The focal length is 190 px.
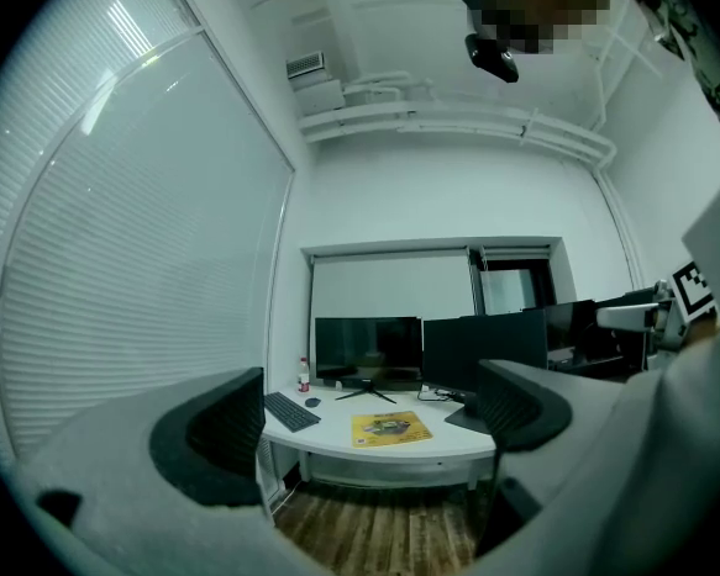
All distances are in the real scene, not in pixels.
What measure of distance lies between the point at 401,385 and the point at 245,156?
5.239ft

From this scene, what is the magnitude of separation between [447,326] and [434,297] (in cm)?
55.6

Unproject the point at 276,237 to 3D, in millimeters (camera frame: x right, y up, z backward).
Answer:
(-563, 334, -1166)

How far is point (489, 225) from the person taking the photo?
1.155 metres

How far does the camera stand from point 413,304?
1.311m

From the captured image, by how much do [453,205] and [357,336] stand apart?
118.3 centimetres

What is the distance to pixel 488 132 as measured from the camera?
1118 mm

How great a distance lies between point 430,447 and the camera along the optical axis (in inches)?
18.96

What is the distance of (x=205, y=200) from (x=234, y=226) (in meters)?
0.196

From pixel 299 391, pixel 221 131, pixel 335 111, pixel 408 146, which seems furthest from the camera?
pixel 408 146

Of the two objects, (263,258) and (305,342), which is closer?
(263,258)

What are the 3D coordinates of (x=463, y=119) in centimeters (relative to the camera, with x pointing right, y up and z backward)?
(85.7, 142.4, -108.3)

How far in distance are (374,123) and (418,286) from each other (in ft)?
4.597

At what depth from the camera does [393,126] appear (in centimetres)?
123.5

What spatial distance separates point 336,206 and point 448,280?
1.071 m

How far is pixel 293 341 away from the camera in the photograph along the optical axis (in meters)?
1.281

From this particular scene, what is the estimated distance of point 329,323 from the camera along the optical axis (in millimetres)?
1062

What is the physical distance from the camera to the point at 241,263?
878mm

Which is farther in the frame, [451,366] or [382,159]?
[382,159]

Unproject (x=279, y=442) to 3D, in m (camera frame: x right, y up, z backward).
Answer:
(-0.304, -0.576, -0.561)

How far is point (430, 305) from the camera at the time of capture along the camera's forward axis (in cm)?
128.4

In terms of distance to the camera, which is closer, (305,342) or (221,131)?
(221,131)

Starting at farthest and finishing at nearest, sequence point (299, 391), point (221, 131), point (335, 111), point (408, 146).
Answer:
1. point (408, 146)
2. point (335, 111)
3. point (299, 391)
4. point (221, 131)
